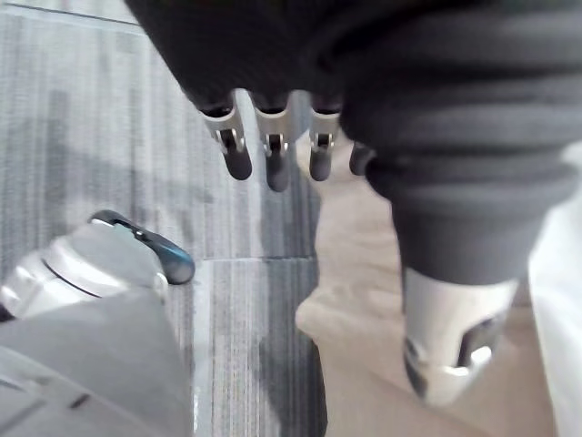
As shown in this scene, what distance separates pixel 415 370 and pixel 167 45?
11.2cm

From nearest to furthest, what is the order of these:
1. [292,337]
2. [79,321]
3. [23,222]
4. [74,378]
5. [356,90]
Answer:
[356,90]
[74,378]
[79,321]
[23,222]
[292,337]

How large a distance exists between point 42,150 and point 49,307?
0.441 meters

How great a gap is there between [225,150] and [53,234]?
1.640 feet

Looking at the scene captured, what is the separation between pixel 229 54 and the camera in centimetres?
7.0

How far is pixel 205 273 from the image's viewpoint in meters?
0.562

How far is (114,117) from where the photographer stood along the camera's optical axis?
20.74 inches

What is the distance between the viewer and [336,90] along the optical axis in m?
0.067

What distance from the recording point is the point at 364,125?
6.2 centimetres

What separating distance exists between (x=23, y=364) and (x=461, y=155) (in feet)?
0.610

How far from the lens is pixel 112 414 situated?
0.416ft

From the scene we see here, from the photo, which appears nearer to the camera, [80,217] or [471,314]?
[471,314]

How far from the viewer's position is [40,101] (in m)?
0.484

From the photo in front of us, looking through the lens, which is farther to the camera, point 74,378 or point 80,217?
point 80,217

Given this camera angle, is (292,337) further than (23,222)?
Yes

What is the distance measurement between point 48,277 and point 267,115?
19.0 centimetres

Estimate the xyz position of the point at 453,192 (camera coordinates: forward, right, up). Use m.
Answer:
(0.057, 0.032, 0.007)

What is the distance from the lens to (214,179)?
1.925 ft

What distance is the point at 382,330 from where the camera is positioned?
307mm

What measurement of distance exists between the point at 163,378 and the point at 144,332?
0.116ft

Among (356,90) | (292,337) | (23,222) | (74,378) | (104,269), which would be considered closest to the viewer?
(356,90)

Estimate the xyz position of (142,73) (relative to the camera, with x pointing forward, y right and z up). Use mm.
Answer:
(555, -313, 308)

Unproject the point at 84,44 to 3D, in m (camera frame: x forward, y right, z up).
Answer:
(0.520, -0.407, 0.347)
